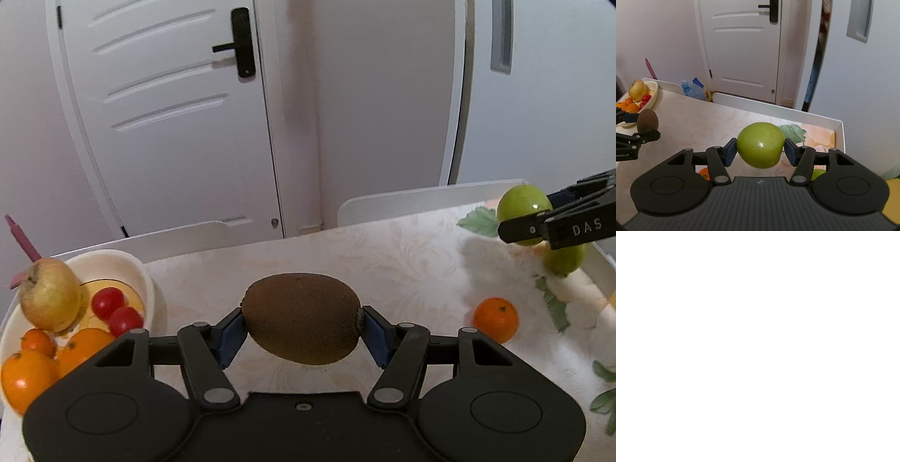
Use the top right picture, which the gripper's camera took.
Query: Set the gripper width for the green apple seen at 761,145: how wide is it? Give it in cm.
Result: about 4.5cm
